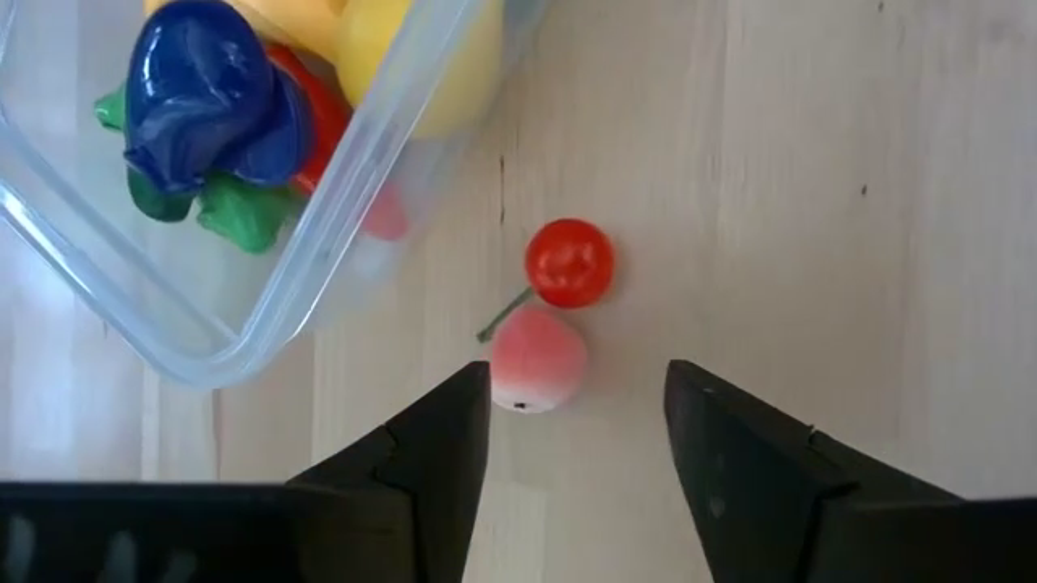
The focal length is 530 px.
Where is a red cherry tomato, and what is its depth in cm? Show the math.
Location: (571, 264)
Endpoints: (525, 263), (614, 263)
Size in pixels = 614 - 525 = 89 px
Real size ~ 2.5 cm
Distance = focal length * real size / size in pixels = 530 * 2.5 / 89 = 14.9 cm
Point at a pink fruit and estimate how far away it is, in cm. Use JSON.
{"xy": [537, 360], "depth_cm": 14.2}
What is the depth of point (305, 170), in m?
0.143
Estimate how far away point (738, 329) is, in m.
0.147
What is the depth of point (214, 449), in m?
0.211
